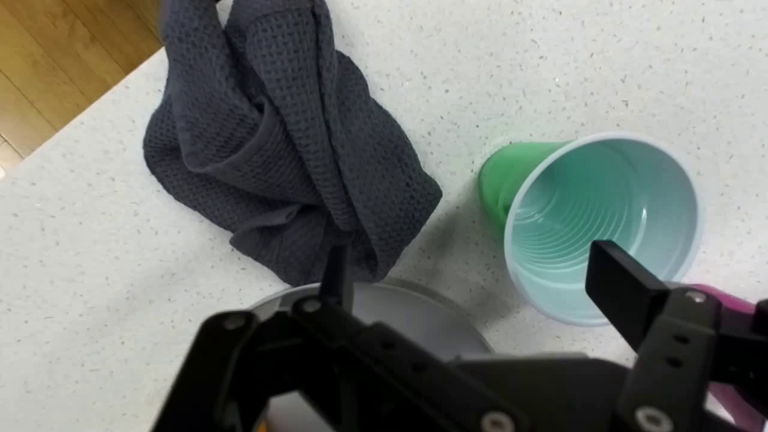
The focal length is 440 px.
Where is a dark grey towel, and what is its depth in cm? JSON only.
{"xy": [278, 150], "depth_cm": 23.0}
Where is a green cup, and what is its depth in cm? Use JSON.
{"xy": [601, 186], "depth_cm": 25.8}
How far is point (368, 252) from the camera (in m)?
0.296
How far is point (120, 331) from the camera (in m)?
0.326
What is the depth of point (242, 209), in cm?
27.9
